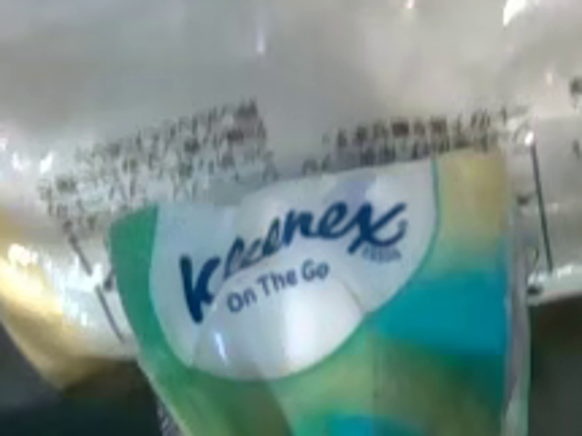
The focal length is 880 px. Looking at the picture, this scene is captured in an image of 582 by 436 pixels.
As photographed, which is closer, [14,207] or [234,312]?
[234,312]

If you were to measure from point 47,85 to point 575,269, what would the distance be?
7.0cm

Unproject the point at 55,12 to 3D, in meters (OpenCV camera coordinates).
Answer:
(-0.025, -0.022, 0.099)

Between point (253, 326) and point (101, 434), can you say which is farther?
point (101, 434)

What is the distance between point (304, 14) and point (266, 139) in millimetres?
17

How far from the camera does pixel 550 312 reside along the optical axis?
142 mm

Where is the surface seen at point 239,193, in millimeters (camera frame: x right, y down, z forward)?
(-6, -3, 113)

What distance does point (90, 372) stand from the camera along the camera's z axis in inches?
5.49

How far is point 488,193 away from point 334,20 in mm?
26

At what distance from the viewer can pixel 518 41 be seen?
9.7 centimetres

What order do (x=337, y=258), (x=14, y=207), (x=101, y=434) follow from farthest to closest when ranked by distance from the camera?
(x=101, y=434) > (x=14, y=207) > (x=337, y=258)

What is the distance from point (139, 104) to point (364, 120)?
2.7 centimetres

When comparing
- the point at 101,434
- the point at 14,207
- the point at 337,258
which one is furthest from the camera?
the point at 101,434

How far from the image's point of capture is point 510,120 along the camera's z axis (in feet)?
0.337

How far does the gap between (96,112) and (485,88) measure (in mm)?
46

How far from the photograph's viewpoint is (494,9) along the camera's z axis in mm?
95

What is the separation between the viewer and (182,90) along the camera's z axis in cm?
10.4

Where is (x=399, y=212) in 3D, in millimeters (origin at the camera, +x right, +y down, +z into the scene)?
(12, -1, 93)

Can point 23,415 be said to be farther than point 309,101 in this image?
Yes

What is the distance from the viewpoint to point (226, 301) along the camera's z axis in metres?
0.095

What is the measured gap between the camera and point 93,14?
9.9 cm

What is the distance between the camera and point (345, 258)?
9.2 centimetres
